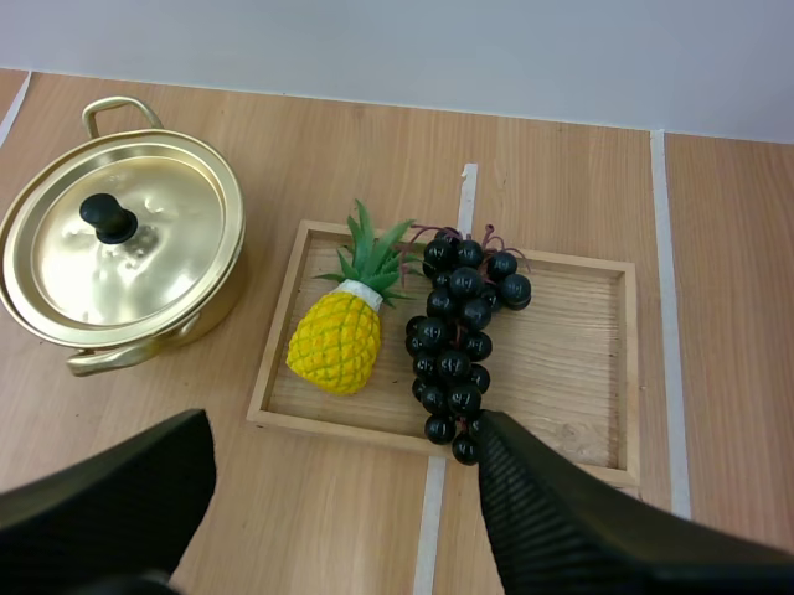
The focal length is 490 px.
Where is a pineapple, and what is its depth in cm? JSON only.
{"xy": [335, 343], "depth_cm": 30.1}
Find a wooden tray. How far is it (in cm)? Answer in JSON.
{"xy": [561, 365], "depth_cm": 34.9}
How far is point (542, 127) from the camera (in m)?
0.440
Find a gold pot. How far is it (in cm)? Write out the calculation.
Pixel: (122, 236)
Edges: (54, 343), (207, 145)
Span in pixels = √((207 − 54)² + (343 − 145)²) = 250 px
Physical span ≈ 16.6 cm
Depth = focal length × physical span ÷ span in pixels = 490 × 16.6 ÷ 250 = 32.5 cm
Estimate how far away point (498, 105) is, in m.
0.437
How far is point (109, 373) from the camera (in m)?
0.366
